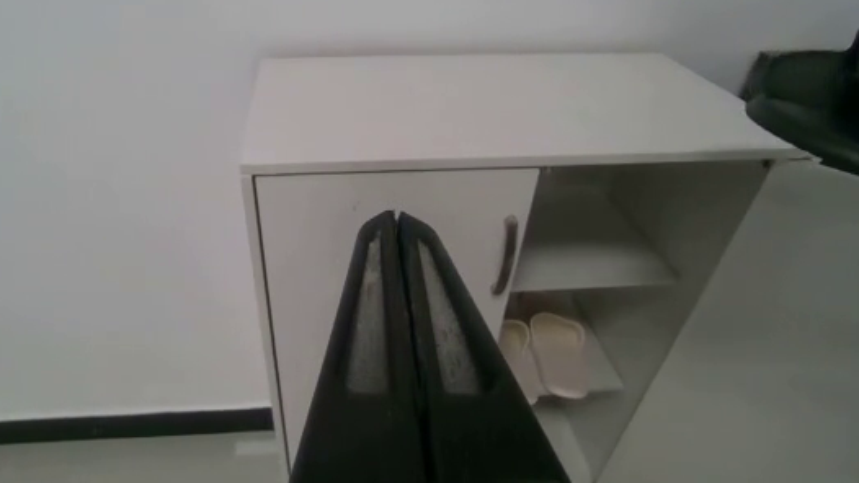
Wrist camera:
With the gripper opened to 4 cm, will the white slipper at (x=559, y=335) fit between the fingers? Write 1 for yes and 0 for no.
0
